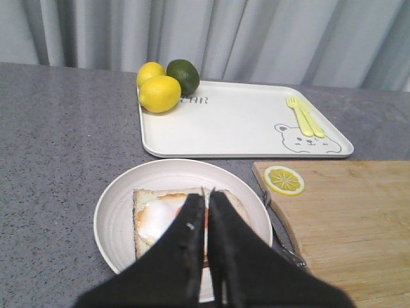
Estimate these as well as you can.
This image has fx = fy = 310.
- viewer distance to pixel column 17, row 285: 11.3 in
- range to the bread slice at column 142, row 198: 14.5 in
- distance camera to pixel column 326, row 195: 17.5 in
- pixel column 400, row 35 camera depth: 33.1 in
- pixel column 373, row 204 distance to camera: 17.6 in
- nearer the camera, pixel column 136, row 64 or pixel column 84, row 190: pixel column 84, row 190
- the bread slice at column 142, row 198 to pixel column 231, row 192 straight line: 4.5 in
